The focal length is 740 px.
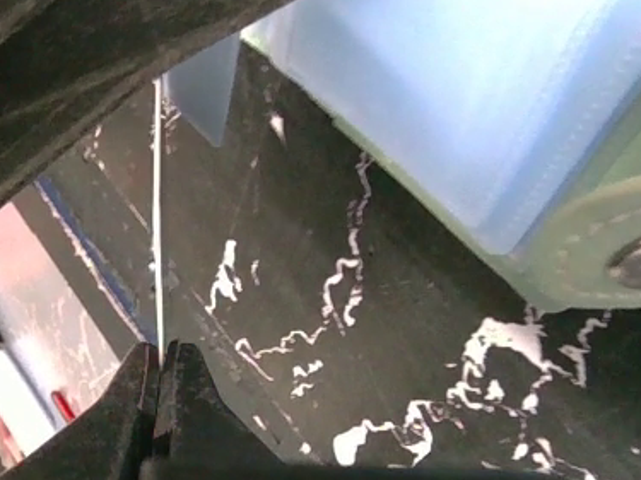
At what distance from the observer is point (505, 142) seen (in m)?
0.126

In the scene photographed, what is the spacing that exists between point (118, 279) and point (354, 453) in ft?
0.488

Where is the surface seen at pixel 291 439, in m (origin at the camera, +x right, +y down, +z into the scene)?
(-0.010, 0.067, 0.248)

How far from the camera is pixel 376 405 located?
19.8cm

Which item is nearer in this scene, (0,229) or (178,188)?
(178,188)

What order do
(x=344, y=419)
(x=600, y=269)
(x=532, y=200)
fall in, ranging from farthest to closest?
(x=344, y=419) → (x=532, y=200) → (x=600, y=269)

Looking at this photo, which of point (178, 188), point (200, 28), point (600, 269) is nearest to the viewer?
point (600, 269)

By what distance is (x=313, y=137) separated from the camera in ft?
0.567

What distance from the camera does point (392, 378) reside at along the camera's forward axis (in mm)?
188

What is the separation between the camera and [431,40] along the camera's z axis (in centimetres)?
12.9

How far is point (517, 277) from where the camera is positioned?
5.51 inches

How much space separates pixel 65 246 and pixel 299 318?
19.5cm

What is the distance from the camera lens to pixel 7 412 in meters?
0.687

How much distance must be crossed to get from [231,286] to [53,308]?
0.247m

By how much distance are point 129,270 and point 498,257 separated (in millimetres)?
201

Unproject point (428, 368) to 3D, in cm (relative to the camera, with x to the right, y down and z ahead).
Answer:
(2.4, 3.0, 17.5)

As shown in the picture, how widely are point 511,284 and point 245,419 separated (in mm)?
154

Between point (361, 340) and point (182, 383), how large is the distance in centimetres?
8.7

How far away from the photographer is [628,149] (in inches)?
4.42

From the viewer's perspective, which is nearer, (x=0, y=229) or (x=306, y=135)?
(x=306, y=135)

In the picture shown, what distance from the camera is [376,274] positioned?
0.575 feet

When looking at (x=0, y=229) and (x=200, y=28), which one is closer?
(x=200, y=28)

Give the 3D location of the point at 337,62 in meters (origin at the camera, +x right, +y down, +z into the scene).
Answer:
(0.003, -0.035, 0.149)
